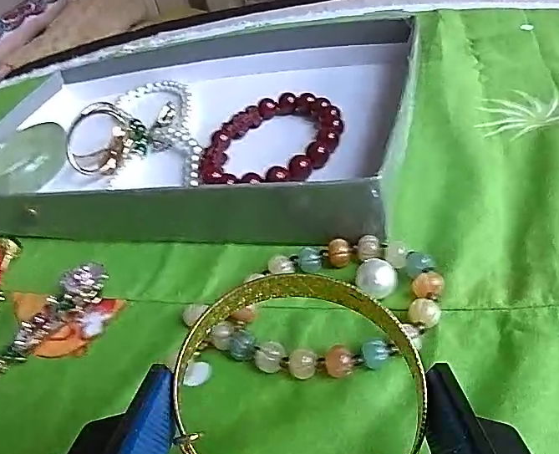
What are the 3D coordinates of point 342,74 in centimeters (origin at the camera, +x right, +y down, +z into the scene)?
(3.9, -9.6, 31.4)

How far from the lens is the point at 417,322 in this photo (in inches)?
6.28

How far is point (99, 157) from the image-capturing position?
306 millimetres

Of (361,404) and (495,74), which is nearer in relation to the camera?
(361,404)

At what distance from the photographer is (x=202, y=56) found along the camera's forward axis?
1.180 ft

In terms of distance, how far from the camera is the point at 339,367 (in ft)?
0.508

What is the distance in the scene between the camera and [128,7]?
1.117 meters

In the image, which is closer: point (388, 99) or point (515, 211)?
point (515, 211)

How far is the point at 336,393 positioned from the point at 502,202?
0.105 metres

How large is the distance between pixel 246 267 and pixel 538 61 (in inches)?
8.97

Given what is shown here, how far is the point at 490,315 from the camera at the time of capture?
0.518 feet

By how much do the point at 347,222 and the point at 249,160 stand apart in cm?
8.6

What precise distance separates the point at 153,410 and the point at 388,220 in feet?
0.399

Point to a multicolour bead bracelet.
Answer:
[337,359]

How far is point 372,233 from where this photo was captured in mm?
192

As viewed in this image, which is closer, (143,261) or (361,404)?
(361,404)

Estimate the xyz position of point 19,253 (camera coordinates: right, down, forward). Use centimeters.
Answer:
(-14.1, 1.3, 25.6)

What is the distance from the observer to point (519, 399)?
132 mm
